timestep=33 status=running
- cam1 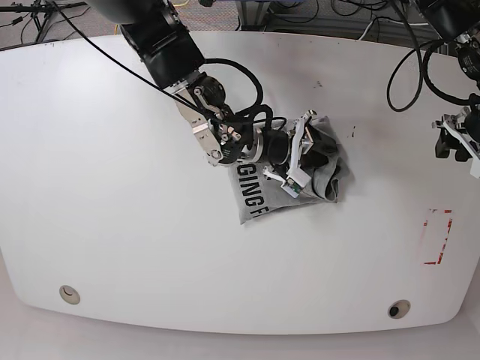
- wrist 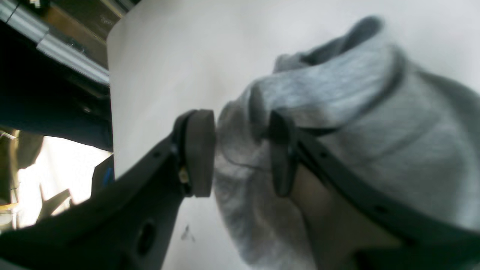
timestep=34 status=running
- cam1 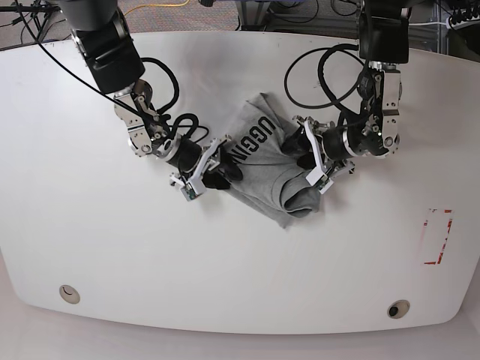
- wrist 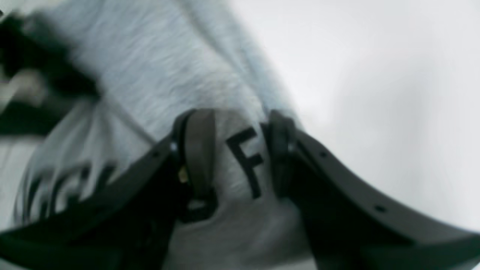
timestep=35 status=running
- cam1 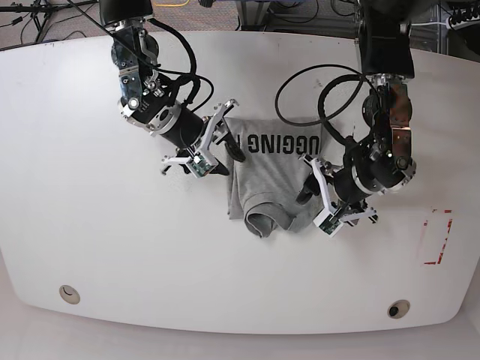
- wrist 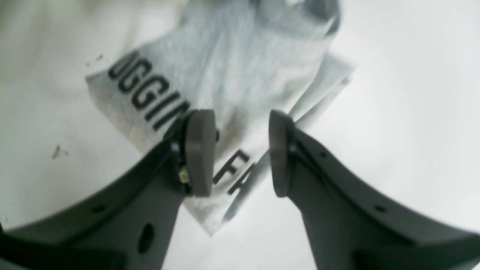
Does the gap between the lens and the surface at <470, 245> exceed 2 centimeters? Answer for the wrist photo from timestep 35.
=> Yes
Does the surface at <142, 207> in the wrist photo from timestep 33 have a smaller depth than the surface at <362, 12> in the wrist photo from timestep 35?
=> Yes
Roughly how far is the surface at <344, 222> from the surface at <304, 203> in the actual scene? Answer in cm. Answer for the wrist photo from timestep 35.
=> 2.5
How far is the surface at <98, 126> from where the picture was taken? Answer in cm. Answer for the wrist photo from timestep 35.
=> 23.6
